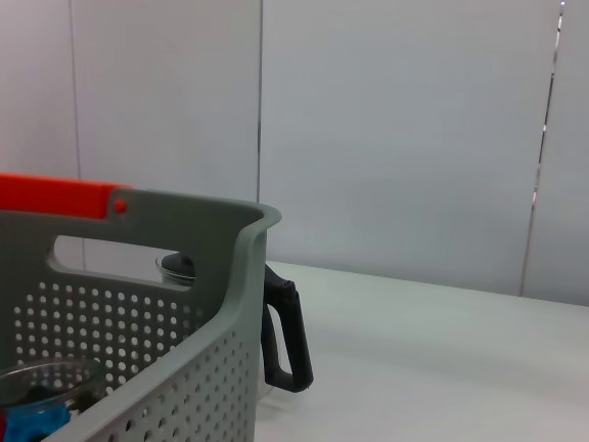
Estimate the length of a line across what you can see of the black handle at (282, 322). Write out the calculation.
Real span: about 9.6 cm
Edge pixels: (277, 275), (290, 391)
Apparent span = sqrt((290 - 277)^2 + (391 - 275)^2) = 117 px
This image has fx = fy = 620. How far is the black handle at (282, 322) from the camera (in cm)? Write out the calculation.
Distance from the camera = focal length * real span / apparent span = 620 * 9.6 / 117 = 50.9 cm
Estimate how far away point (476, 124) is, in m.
0.814
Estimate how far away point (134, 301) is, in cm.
42.0
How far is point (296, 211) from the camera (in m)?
0.913
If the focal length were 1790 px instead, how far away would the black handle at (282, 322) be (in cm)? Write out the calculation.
Distance from the camera = focal length * real span / apparent span = 1790 * 9.6 / 117 = 146.9 cm
